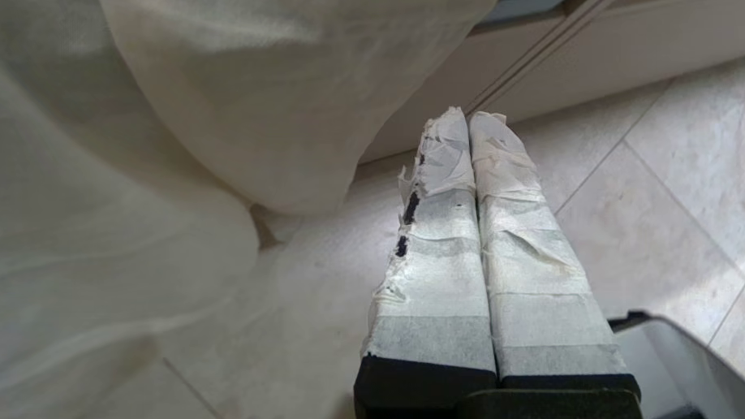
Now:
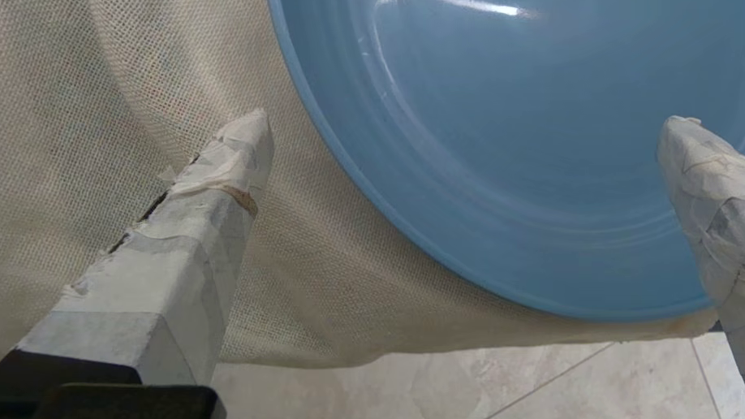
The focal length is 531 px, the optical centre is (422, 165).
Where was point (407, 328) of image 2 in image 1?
out of view
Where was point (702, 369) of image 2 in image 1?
[662, 182]
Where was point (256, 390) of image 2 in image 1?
[305, 309]
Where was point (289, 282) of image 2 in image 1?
out of view
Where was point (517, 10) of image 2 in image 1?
out of view
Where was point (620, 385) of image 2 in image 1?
[600, 215]
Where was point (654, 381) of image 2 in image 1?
[627, 204]
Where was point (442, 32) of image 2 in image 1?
out of view
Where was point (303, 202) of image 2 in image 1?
out of view
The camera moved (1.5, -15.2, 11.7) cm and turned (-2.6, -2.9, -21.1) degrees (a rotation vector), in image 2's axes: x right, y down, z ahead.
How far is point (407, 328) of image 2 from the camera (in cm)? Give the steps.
Same point in image 1: out of view, so can't triangulate
Estimated depth ≈ 14.9 cm
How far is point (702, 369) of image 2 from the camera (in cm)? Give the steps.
Same point in image 1: (662, 182)
Lens distortion: small
Without the rotation = (662, 182) rotated by (2.6, 2.9, 21.1) degrees = (675, 250)
Shift in y = 250 − 369 = -119 px
Pixels from centre = 250 − 165 = 85 px
Depth = (focal length × move down − pixels from centre × move ahead) / shift = (531 × (-15.2) − 85 × 11.7) / (-119) = (-8071.2 − 994.5) / (-119) = -9065.7 / (-119) = 76.2 cm
